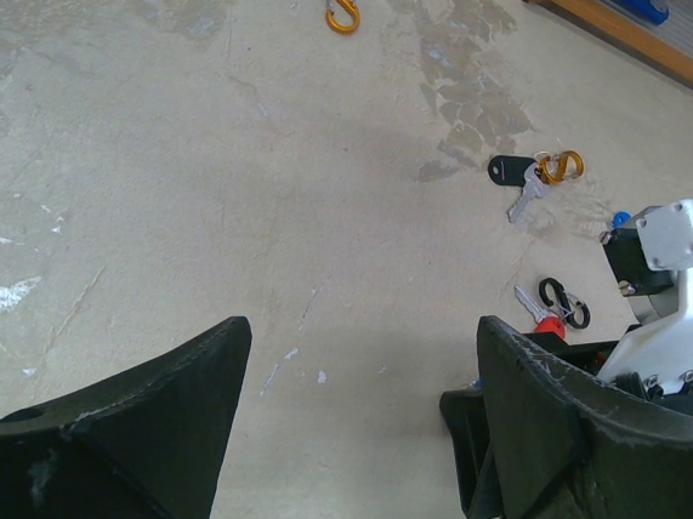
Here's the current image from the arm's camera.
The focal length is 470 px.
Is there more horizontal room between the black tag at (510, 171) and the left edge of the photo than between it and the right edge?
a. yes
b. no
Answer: a
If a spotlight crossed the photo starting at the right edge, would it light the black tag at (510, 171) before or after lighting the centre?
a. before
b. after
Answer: a
